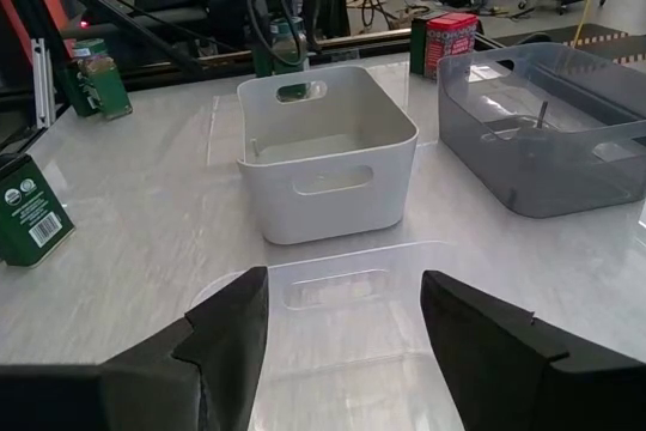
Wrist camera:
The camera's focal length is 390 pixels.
With respect to the gripper, is the green-lidded jar @ (4, 198) located on the left or on the right?
Left.
From the tips of the fingers, how far is it to the white bin @ (325, 165)?
0.175 m.
Along the approach direction, how far is the green-lidded jar @ (4, 198) past the fingertips?
0.199 m.
